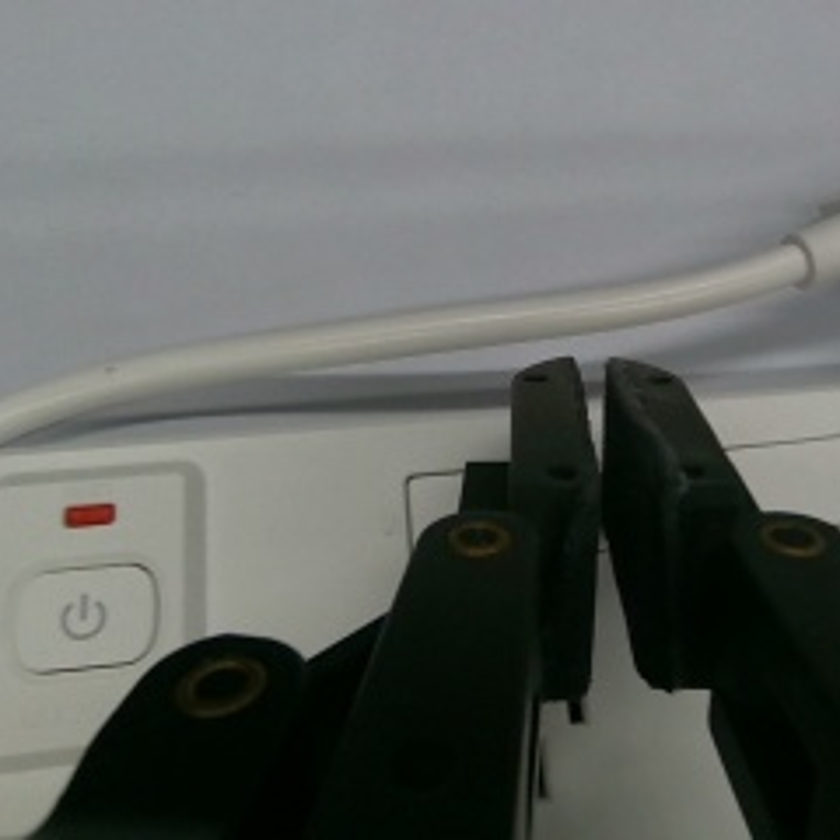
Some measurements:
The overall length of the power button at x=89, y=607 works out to two centimetres.
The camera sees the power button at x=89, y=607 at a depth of ten centimetres.
